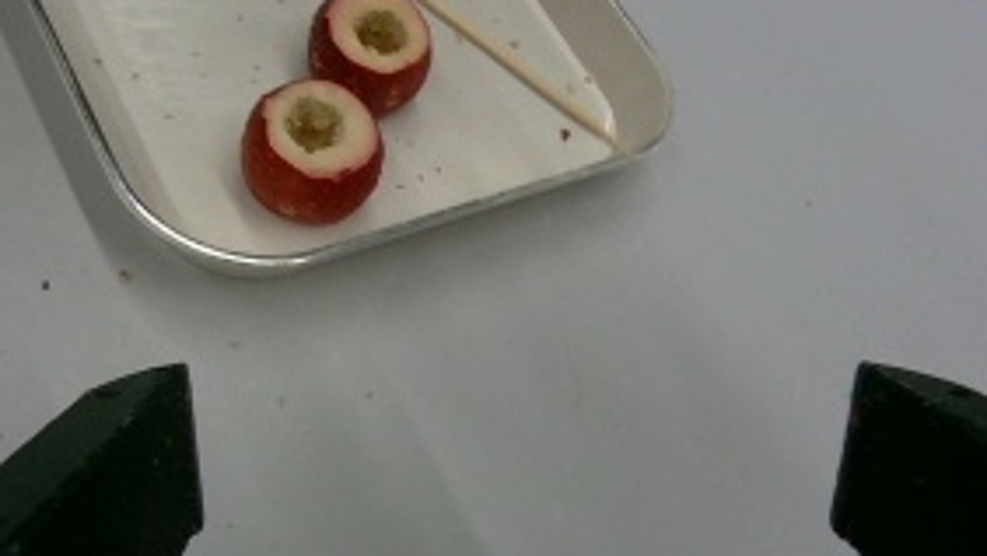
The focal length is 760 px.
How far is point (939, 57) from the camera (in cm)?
30.7
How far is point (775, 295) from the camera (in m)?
0.218
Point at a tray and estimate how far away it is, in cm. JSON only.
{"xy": [173, 5], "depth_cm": 18.8}
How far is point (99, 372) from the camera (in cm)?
14.8
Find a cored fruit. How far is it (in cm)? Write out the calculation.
Location: (309, 138)
Endpoints: (243, 152), (383, 152)
Span in the image = 383 - 243 = 140 px
True span ≈ 2.9 cm
Distance = focal length · true span / span in the image = 760 · 2.9 / 140 = 15.7 cm
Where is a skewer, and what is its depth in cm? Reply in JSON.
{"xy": [456, 19], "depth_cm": 21.7}
